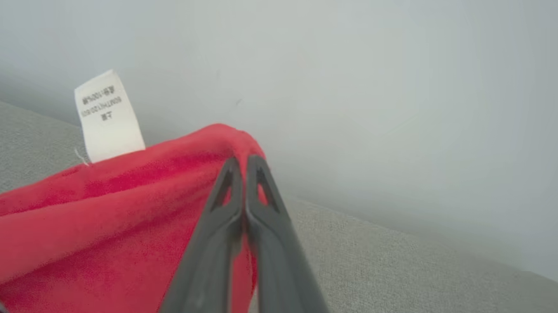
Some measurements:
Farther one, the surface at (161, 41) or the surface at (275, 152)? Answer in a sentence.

Out of the surface at (161, 41) and the surface at (275, 152), the one further from the camera is the surface at (275, 152).

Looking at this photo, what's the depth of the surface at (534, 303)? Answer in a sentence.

The camera is separated from the surface at (534, 303) by 30.1 cm.

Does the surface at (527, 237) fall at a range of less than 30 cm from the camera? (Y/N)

N.

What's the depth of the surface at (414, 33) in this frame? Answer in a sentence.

The surface at (414, 33) is at a depth of 34.0 cm.

